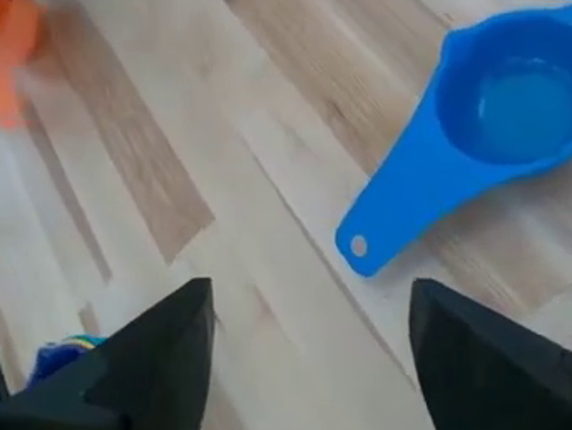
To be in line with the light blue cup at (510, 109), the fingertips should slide 9.8cm right.
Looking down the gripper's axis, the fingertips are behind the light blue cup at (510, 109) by 14.4cm.
